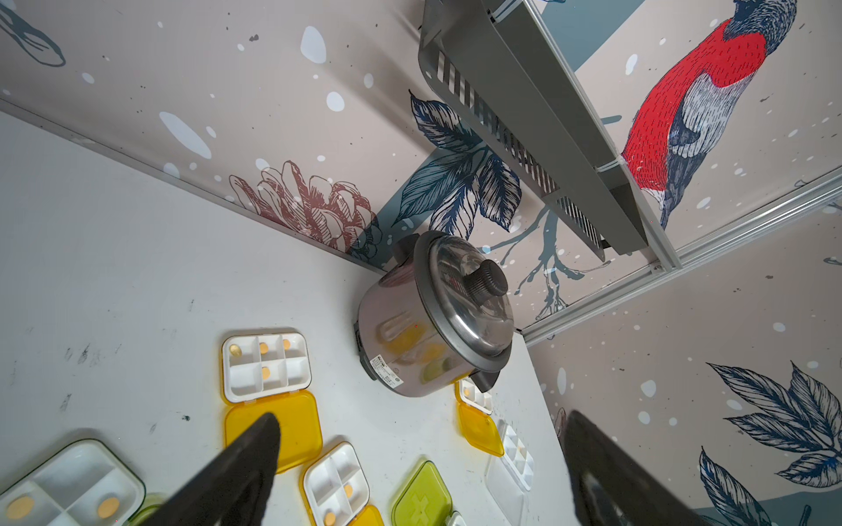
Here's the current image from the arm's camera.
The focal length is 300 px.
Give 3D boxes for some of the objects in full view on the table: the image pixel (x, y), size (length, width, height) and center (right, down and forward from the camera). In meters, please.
white compartment tray: [255, 367]; [0.088, 0.067, 0.021]; [-0.179, 0.111, 0.346] m

